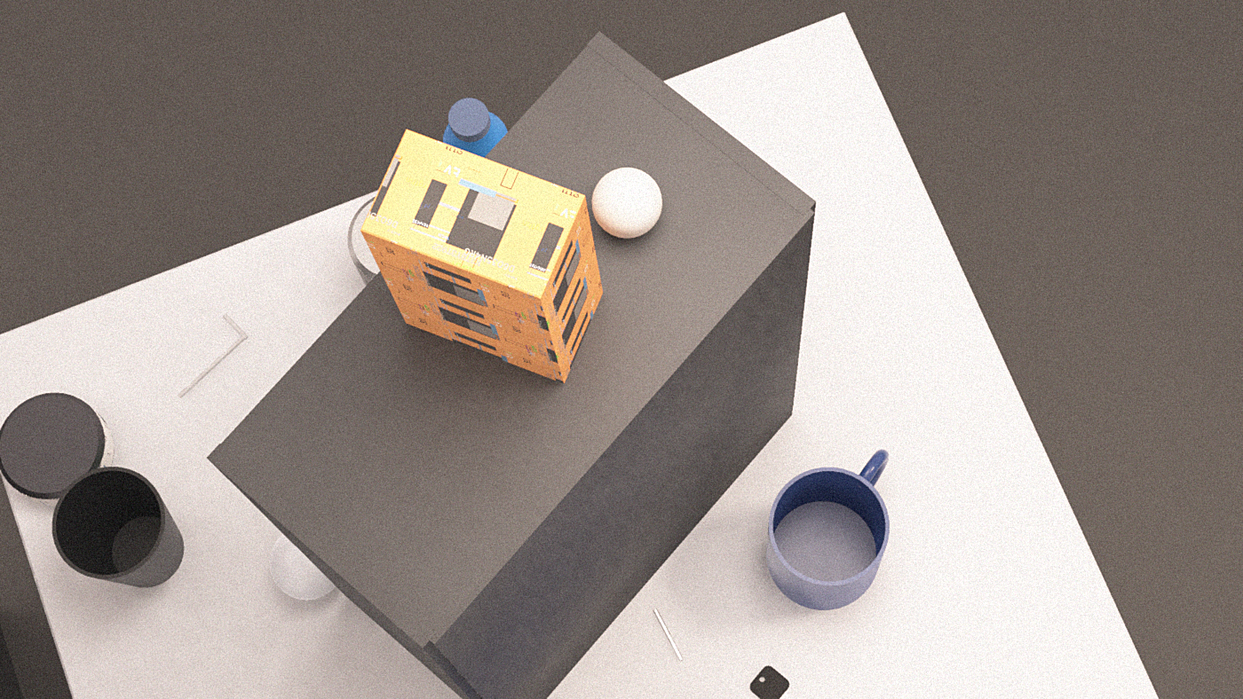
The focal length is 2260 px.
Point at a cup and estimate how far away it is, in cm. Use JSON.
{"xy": [117, 529], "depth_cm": 174.8}
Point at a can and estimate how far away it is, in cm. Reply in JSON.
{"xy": [52, 445], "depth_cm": 174.1}
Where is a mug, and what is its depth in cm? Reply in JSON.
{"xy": [828, 535], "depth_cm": 172.5}
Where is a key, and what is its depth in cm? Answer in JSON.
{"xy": [770, 685], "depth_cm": 169.8}
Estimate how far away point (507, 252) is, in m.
1.117
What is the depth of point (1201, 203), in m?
2.643
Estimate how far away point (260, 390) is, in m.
1.781
